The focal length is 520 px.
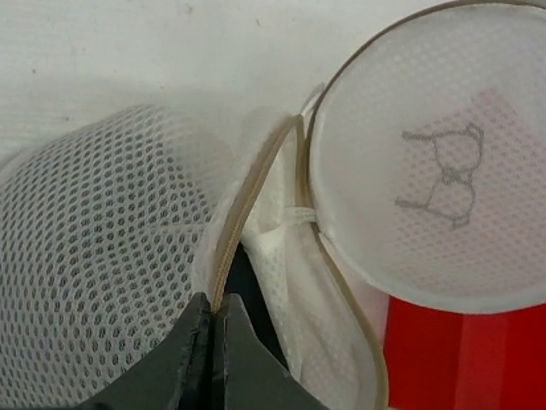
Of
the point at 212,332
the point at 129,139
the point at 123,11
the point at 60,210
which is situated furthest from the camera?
the point at 123,11

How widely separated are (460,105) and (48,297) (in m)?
0.198

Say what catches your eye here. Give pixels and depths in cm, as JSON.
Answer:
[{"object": "red tray", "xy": [497, 357], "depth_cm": 59.0}]

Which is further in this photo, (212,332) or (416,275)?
(416,275)

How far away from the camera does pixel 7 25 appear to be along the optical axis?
0.813 ft

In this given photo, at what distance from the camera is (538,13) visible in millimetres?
224

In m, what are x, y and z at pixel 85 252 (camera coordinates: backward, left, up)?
(-0.208, 0.077, -0.020)

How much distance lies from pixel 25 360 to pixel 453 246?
198mm

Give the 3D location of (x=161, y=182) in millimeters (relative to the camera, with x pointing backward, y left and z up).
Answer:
(-226, 49, 10)

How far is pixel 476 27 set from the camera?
231 mm

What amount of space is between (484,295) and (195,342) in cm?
18.8

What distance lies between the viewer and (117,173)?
0.225m

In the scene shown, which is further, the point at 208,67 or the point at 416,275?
the point at 208,67

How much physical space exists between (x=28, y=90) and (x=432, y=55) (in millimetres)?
195

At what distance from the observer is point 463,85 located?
238 mm

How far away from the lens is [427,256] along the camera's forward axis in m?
0.254

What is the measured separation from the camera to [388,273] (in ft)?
0.829

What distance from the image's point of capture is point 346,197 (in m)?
0.248
